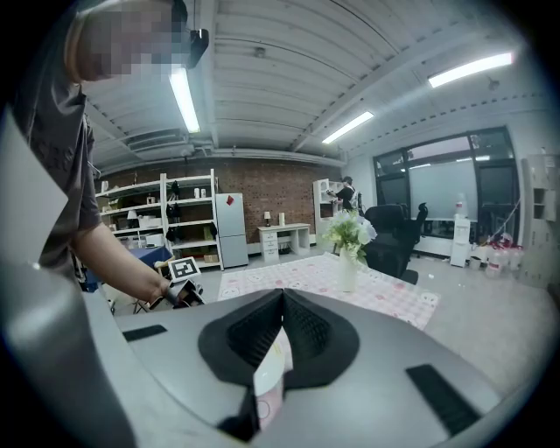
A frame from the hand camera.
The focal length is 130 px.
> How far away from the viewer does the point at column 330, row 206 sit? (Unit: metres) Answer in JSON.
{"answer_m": 3.996}
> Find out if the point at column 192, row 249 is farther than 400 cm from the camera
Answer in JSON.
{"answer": false}
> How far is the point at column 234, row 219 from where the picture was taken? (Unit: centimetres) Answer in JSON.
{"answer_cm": 252.8}
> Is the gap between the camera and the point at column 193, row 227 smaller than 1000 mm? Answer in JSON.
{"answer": false}
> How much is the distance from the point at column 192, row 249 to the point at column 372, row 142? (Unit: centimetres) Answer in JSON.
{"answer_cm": 535.9}
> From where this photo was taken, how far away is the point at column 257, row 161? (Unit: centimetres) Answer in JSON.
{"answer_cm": 320.5}
